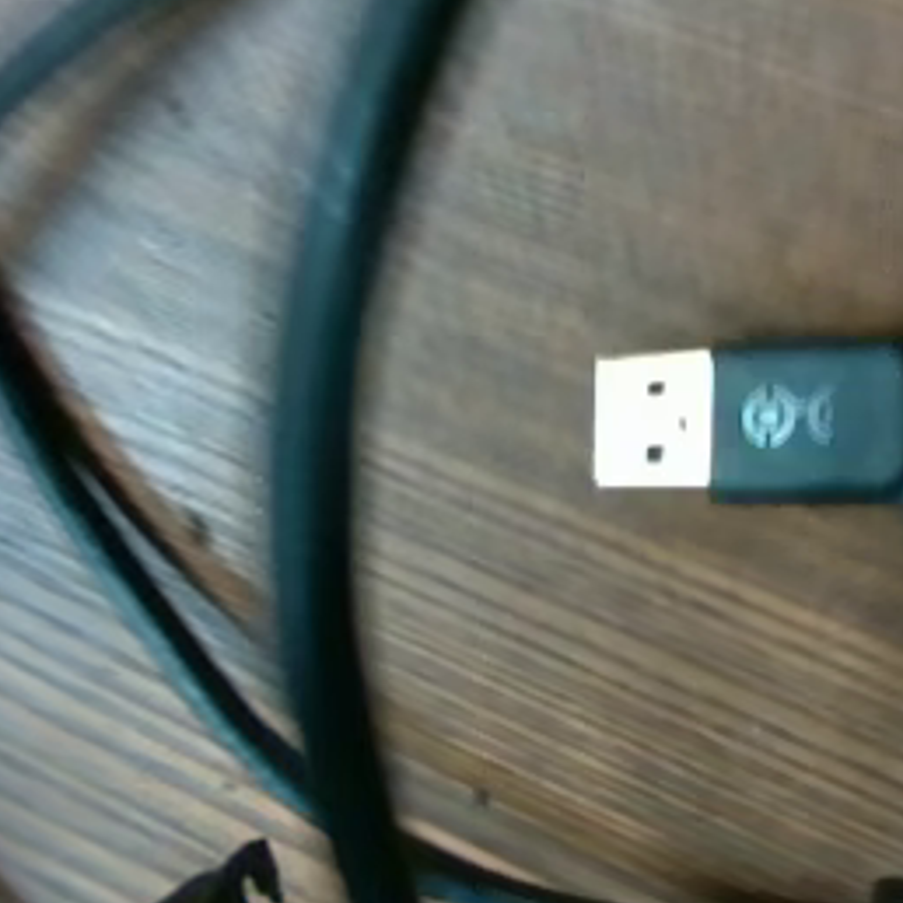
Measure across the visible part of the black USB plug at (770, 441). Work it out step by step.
Real size ≈ 1.4 cm
Edges: (770, 344), (770, 502)
Size in the image = 502 - 344 = 158 px
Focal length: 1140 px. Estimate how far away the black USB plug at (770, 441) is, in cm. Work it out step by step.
Depth = focal length × real size / size in the image = 1140 × 1.4 / 158 = 10.1 cm
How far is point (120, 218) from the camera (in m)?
0.123
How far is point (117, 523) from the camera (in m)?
0.143
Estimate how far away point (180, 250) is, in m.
0.123
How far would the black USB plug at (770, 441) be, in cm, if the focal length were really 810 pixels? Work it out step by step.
Depth = focal length × real size / size in the image = 810 × 1.4 / 158 = 7.2 cm
